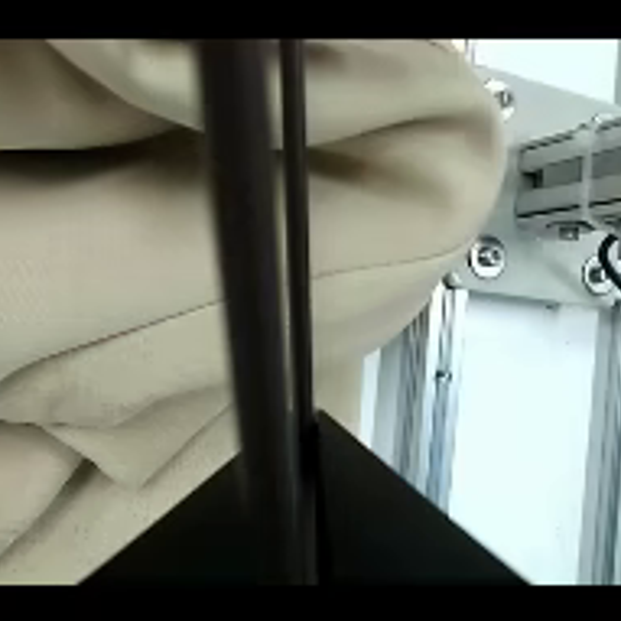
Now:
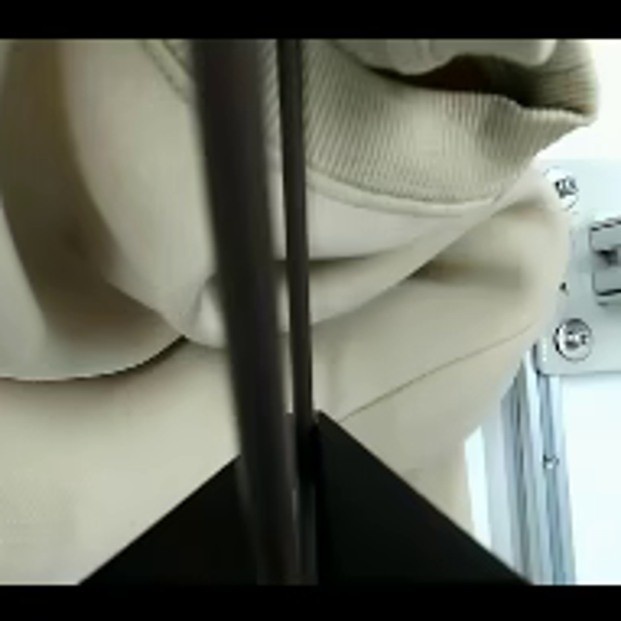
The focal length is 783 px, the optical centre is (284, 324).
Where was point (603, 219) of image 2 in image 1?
[538, 138]
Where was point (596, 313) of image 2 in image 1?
[513, 235]
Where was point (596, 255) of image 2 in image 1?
[523, 176]
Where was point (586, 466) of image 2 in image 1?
[479, 389]
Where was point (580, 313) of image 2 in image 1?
[496, 231]
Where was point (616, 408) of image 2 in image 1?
[518, 337]
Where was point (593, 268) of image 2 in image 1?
[518, 189]
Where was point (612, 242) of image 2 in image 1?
[541, 161]
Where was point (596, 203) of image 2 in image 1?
[533, 125]
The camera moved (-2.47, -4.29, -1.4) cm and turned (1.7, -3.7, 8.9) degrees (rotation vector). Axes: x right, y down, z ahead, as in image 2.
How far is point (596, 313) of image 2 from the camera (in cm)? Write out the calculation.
In image 1: (513, 235)
Lens distortion: small
Corrected for the turn = (513, 235) rotated by (-1.7, 3.7, -8.9) degrees = (553, 218)
Parallax in y = 218 - 313 = -95 px
Pixels from centre = 218 - 324 = -106 px
Depth = (focal length · move down - pixels from centre · move ahead) / parallax = (783 · (-4.29) - (-106) · (-1.4)) / (-95) = (-3359.07 - 148.4) / (-95) = -3507.47 / (-95) = 36.9 cm
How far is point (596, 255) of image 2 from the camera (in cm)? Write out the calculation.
In image 1: (523, 176)
Lens distortion: small
Corrected for the turn = (523, 176) rotated by (-1.7, 3.7, -8.9) degrees = (553, 157)
Parallax in y = 157 - 255 = -98 px
Pixels from centre = 157 - 324 = -167 px
Depth = (focal length · move down - pixels from centre · move ahead) / parallax = (783 · (-4.29) - (-167) · (-1.4)) / (-98) = (-3359.07 - 233.8) / (-98) = -3592.87 / (-98) = 36.7 cm
